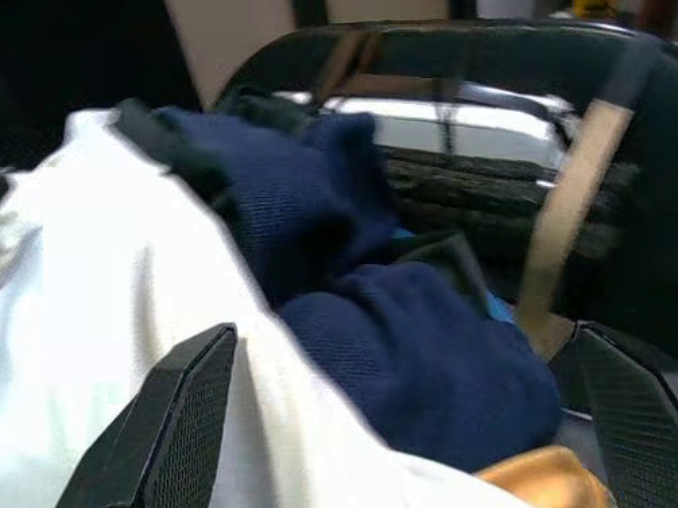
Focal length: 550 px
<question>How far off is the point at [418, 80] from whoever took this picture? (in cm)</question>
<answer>approximately 35.1 centimeters</answer>
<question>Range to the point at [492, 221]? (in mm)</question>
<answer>approximately 311 millimeters</answer>
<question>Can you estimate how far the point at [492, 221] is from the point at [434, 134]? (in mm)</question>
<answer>approximately 66 millimeters</answer>
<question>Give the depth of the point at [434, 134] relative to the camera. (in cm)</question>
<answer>approximately 33.4 centimeters</answer>
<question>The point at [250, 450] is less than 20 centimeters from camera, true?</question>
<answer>yes</answer>
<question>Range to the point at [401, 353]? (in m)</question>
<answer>approximately 0.154 meters</answer>
